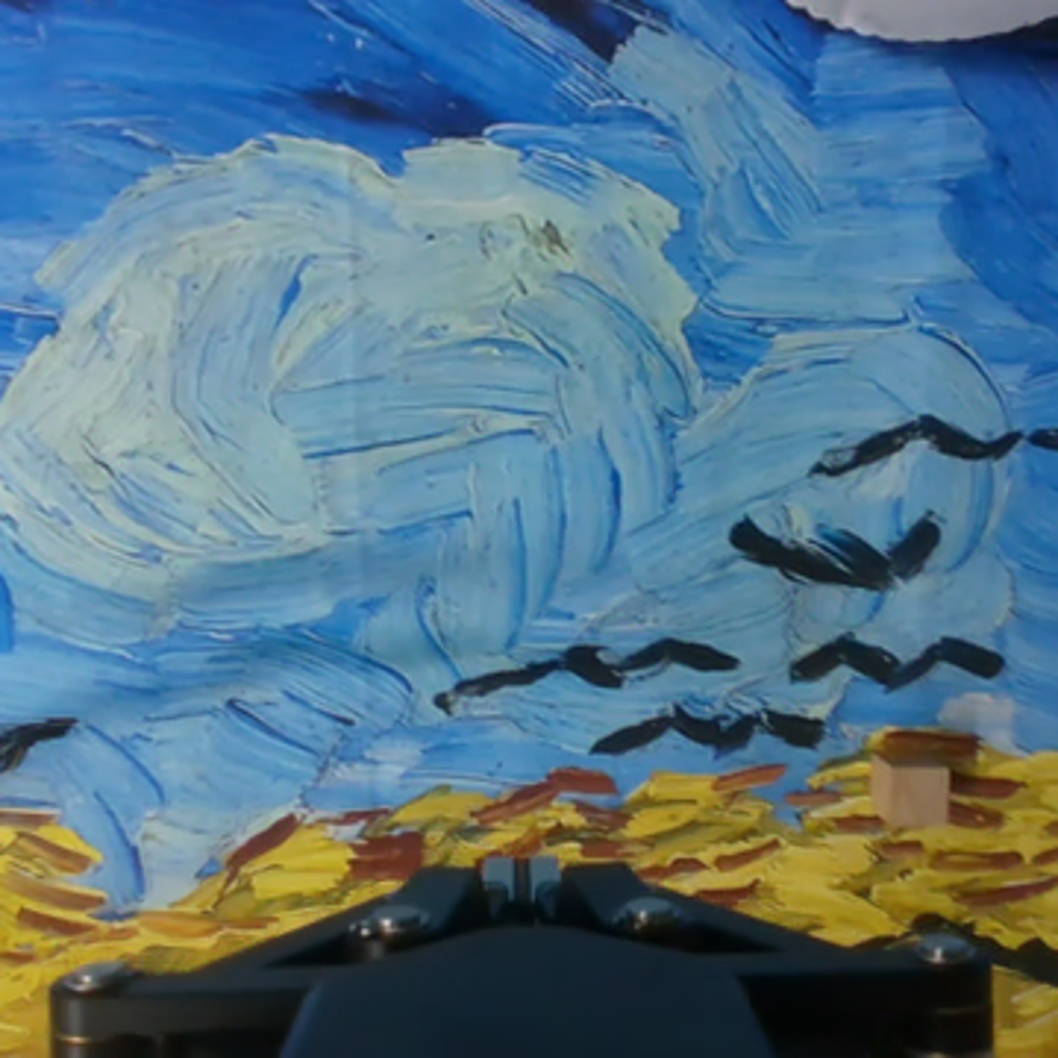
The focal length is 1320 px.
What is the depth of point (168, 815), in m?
0.424
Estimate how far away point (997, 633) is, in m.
0.451
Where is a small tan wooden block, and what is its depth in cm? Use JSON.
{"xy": [906, 780], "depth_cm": 43.4}
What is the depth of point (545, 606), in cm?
42.8
